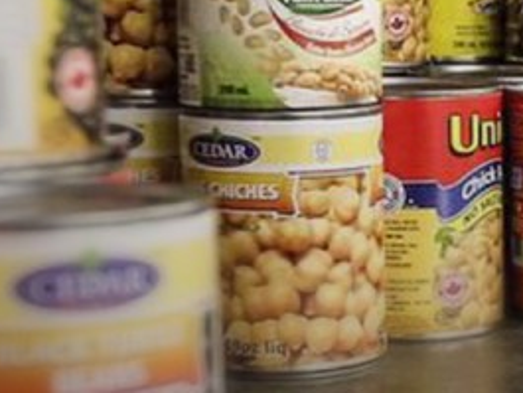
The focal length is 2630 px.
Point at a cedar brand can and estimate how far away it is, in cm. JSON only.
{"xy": [297, 234], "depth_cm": 113.9}
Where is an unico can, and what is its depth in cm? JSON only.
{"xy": [443, 208], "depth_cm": 123.4}
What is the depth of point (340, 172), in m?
1.141
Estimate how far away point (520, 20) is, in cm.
138.0
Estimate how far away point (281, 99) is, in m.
1.126
